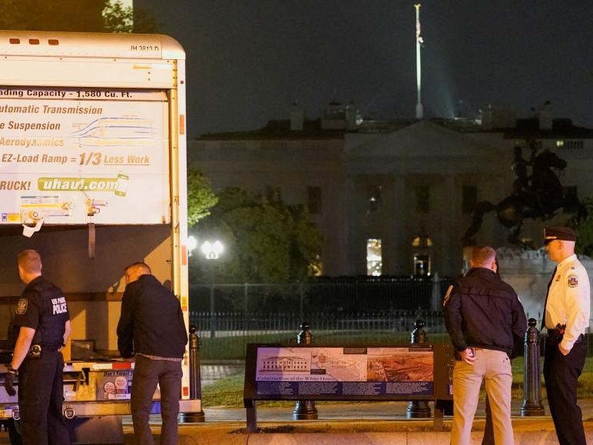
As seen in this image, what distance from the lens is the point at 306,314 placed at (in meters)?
41.7

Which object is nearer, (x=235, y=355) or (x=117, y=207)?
(x=117, y=207)

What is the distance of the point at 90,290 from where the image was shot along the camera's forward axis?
1298cm

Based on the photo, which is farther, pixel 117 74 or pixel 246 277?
pixel 246 277

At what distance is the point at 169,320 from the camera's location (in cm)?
1102

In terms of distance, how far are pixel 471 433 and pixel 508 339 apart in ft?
6.91

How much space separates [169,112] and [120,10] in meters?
24.4

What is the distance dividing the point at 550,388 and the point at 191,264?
4919 cm

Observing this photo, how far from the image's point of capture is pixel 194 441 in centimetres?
1274

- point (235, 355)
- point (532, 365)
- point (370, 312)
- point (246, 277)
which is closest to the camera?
point (532, 365)

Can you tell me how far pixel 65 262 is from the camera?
13.0m

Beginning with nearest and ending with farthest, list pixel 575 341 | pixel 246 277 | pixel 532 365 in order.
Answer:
pixel 575 341 → pixel 532 365 → pixel 246 277

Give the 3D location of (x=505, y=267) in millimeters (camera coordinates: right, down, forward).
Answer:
(5036, 1090, 34277)

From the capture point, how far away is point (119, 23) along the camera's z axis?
35069mm

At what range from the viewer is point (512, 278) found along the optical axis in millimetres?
34125

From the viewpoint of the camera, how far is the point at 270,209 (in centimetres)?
6187

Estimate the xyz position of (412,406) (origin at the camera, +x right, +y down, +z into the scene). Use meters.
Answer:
(1.22, 1.93, 15.00)

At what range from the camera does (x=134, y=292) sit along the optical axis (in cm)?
1098

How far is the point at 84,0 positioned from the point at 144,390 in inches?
939

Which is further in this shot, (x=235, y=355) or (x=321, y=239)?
(x=321, y=239)

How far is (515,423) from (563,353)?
119 inches

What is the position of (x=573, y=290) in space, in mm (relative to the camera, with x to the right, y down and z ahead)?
(2107, 514, 10845)

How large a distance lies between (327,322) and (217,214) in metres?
23.0
